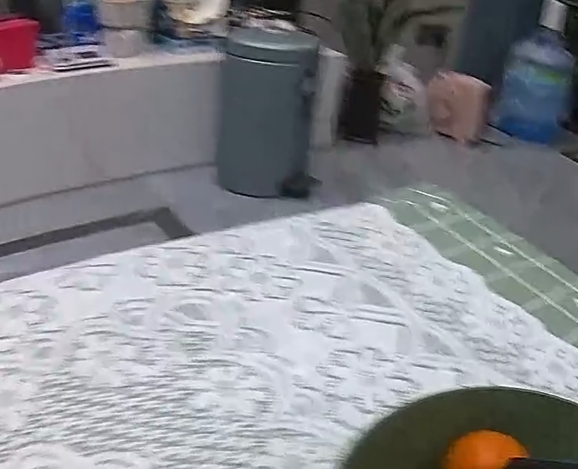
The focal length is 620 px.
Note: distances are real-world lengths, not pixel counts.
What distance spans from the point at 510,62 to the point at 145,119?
1.486 meters

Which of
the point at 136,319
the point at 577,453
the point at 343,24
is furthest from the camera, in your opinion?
the point at 343,24

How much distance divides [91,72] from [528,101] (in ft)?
5.346

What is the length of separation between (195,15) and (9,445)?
154.3cm

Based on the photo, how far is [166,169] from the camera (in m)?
1.678

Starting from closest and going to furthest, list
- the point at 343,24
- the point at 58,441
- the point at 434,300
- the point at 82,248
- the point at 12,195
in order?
the point at 58,441 < the point at 434,300 < the point at 82,248 < the point at 12,195 < the point at 343,24

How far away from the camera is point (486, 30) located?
2.411m

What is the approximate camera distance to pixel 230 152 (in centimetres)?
160.6

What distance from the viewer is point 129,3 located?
1553 mm

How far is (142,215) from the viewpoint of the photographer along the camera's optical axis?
148.8 cm

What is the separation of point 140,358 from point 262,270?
14.7 cm

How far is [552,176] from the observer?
204.9cm

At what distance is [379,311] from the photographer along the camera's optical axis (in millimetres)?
490

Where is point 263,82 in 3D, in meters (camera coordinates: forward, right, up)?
(1.471, -0.065, 0.367)

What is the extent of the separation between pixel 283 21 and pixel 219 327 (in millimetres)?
1498

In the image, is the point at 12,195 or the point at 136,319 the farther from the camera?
the point at 12,195

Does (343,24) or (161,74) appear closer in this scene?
(161,74)

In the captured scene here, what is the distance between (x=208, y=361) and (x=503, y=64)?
2.484 m

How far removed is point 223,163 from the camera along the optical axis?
163.3 centimetres

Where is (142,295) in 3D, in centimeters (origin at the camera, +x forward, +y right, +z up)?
(48.1, -11.5, -4.6)

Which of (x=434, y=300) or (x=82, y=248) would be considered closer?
(x=434, y=300)

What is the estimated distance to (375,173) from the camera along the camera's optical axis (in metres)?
1.842

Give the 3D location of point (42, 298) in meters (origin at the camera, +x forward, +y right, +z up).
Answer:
(0.466, -0.195, -0.045)
